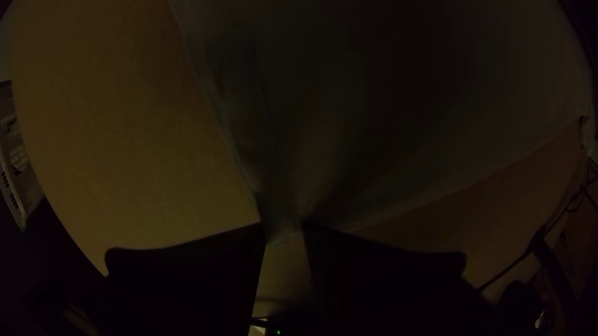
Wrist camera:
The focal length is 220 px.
- Find the depth of point (274,37). [cm]
= 7.4
- is the camera less than 4 cm away from point (366,58)
= no
- what's the real distance point (274,37) to point (154,98)
[cm]
= 6.4
- What's the distance between point (366,58) and point (393,22), in cm?
= 2.2
- Give the depth of point (312,70) relative to the camera. [cm]
= 7.9
